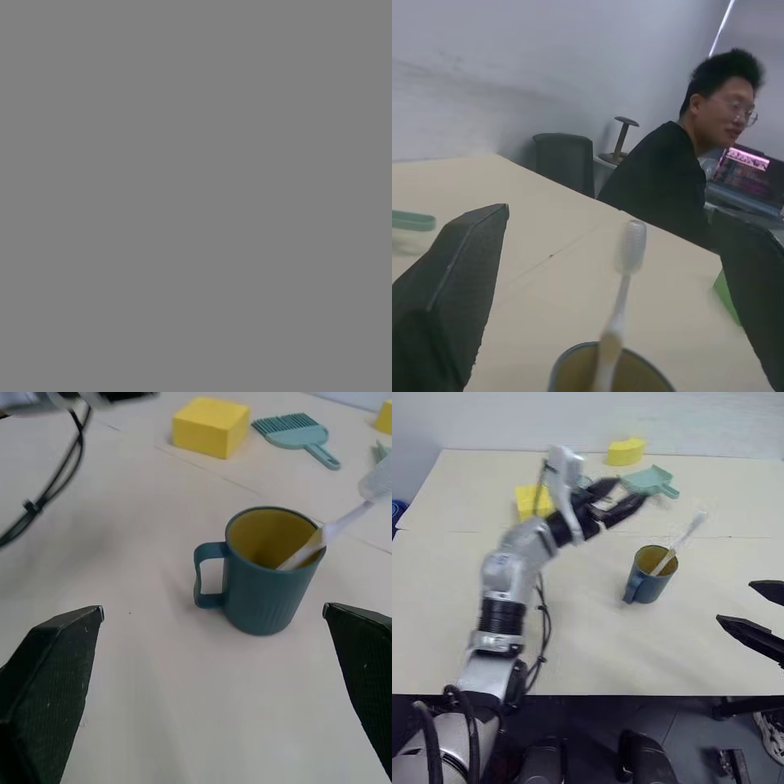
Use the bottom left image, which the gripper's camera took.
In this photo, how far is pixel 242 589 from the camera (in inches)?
10.16

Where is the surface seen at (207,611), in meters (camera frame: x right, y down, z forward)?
(0.012, 0.023, 0.319)

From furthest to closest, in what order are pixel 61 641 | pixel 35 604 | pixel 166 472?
pixel 166 472 → pixel 35 604 → pixel 61 641

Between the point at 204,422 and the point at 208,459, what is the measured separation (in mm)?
54

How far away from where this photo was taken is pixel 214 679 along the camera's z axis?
274mm

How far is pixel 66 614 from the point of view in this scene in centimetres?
9.0

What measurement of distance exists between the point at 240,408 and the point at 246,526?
0.352 metres

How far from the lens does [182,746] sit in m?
0.240

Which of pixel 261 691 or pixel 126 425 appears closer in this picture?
pixel 261 691

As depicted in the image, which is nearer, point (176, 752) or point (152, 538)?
point (176, 752)

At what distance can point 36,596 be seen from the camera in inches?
12.97

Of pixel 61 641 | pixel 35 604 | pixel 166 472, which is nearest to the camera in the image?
pixel 61 641

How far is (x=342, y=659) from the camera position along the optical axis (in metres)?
0.092

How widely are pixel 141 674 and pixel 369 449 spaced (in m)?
0.549

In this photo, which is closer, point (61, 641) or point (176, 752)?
point (61, 641)

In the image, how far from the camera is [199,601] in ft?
0.981

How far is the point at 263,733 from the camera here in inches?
9.69

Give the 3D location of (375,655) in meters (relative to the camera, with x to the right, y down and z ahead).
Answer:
(0.042, 0.016, 0.074)

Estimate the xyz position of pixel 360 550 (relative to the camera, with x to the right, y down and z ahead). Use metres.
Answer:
(0.196, -0.044, 0.377)

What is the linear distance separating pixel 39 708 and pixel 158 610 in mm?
257

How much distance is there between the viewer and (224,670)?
10.96 inches

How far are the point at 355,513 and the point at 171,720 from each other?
8.18 inches

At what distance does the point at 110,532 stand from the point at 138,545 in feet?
0.138
